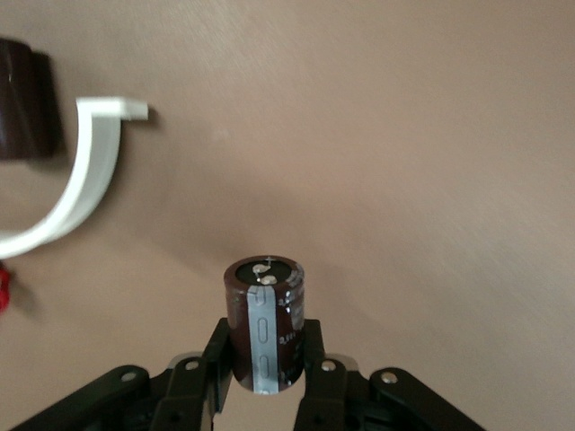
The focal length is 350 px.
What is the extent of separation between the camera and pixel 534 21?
0.166m

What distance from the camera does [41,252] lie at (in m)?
0.221

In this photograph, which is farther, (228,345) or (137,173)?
(137,173)

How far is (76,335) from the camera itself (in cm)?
23.4

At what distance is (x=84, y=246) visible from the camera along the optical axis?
217 millimetres

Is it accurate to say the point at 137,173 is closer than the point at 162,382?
No

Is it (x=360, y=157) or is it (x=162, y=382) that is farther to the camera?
(x=360, y=157)

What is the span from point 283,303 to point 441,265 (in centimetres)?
11.8

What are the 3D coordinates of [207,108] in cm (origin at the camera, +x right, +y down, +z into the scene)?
(-4.5, -6.1, 19.0)

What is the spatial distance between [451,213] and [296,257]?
0.297 feet

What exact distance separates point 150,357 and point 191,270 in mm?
73

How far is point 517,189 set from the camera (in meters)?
0.185

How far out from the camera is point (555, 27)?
0.166 meters

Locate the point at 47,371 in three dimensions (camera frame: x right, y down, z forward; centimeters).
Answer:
(-17.2, 10.7, 24.4)

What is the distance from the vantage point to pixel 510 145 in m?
0.180

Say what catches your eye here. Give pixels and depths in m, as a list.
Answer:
- upright dark capacitor [264, 325]: 0.123 m

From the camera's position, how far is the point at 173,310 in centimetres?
22.2

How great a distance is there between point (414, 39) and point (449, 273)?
128 millimetres
